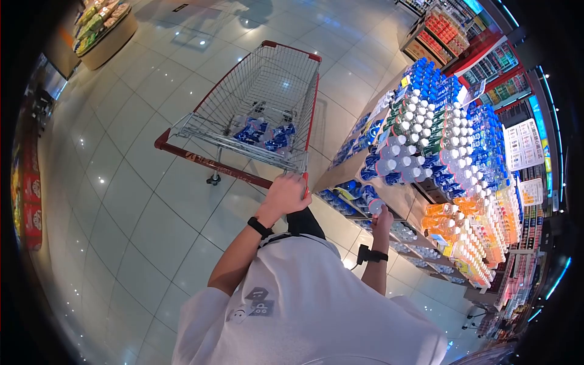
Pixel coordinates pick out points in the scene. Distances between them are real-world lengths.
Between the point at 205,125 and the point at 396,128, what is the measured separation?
0.913 meters

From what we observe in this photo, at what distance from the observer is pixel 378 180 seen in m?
0.847

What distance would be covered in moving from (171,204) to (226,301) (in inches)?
52.62

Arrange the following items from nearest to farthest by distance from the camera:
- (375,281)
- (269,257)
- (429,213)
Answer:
(269,257) → (375,281) → (429,213)

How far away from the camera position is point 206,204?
4.507 ft

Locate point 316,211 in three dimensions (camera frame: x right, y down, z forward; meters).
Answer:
(0.188, 0.270, 1.672)

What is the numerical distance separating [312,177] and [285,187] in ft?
3.667

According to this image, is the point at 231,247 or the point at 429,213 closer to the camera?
the point at 231,247

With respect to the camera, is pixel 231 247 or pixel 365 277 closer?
pixel 231 247

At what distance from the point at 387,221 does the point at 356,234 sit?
1071mm

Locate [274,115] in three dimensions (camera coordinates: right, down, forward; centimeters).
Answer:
(-13.5, -42.3, 115.3)

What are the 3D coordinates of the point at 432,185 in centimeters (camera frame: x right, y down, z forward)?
(71.0, 2.4, 78.3)

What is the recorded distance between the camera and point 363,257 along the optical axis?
0.545 m

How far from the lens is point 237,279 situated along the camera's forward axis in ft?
1.289

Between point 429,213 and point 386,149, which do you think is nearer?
point 386,149

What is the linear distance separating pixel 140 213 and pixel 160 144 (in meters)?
1.218

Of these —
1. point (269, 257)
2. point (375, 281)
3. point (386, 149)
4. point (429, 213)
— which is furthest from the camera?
point (429, 213)

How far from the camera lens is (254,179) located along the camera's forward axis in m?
0.535

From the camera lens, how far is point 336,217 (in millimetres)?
1572

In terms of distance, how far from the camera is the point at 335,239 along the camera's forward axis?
1.615 meters

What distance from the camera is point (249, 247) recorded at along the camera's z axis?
0.434 meters

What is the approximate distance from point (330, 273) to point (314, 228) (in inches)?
19.33

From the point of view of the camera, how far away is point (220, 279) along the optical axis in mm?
374
